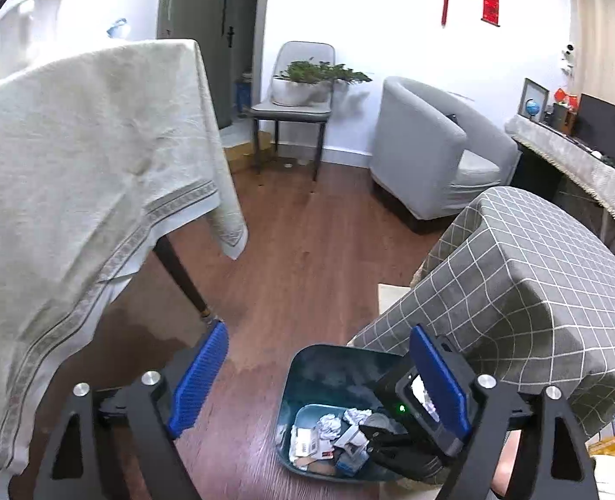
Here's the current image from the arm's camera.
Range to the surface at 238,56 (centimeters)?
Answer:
About 212.9 cm from the camera.
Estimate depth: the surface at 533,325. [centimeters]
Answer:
Around 21.3 cm.
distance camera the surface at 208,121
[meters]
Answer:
Around 0.376 m.
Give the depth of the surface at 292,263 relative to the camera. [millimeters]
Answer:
I'd say 985 mm.
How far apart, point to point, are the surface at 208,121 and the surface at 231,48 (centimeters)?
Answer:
They're about 245.6 cm apart.
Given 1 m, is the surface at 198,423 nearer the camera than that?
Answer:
yes
